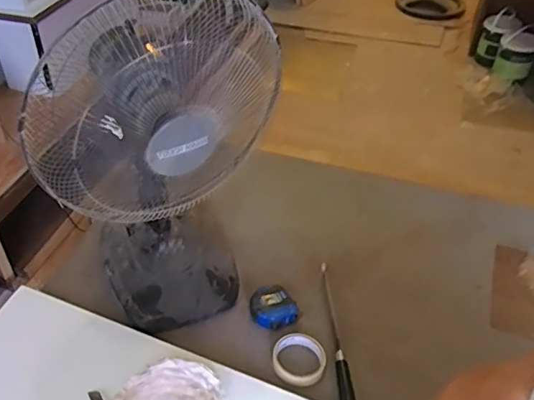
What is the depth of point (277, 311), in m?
0.981
